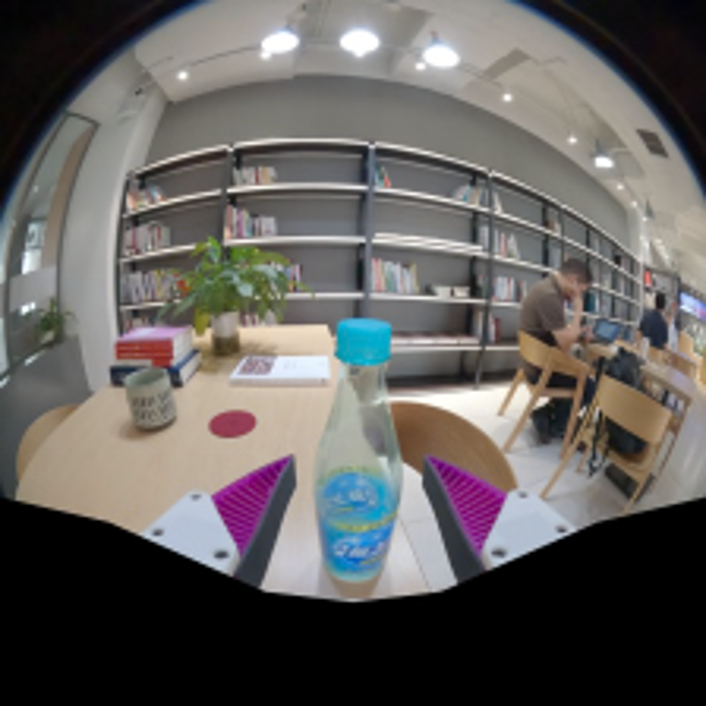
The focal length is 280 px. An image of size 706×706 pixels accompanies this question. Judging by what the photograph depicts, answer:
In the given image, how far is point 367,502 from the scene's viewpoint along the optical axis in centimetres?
15.1

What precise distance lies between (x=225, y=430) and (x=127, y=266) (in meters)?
2.480

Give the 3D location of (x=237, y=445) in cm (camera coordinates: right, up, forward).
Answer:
(-18.1, -14.6, 38.5)

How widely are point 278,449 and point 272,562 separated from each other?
7.93 inches

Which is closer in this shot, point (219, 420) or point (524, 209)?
point (219, 420)

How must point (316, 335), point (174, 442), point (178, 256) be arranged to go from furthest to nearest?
point (178, 256), point (316, 335), point (174, 442)

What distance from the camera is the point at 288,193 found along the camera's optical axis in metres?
1.904

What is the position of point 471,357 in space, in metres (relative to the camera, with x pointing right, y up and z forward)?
(1.210, -0.057, 2.674)

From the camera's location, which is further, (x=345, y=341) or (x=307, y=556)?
(x=307, y=556)

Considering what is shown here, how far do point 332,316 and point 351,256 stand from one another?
1.743 ft

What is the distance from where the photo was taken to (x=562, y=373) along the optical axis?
1.255 metres

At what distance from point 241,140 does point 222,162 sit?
0.875 ft

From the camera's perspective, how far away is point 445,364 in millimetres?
2668

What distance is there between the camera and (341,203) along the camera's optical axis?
6.753ft

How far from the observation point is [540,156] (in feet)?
6.813

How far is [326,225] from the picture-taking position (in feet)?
6.877

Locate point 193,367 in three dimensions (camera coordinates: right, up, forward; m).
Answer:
(-0.426, -0.040, 0.644)

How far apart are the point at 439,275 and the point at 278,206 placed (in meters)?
1.533

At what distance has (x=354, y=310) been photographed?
2.315m

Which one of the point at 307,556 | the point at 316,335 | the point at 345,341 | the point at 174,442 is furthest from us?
the point at 316,335

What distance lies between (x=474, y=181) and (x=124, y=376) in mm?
2908

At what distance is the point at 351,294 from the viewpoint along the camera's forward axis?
196.9 centimetres

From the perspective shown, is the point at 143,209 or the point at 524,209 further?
the point at 524,209
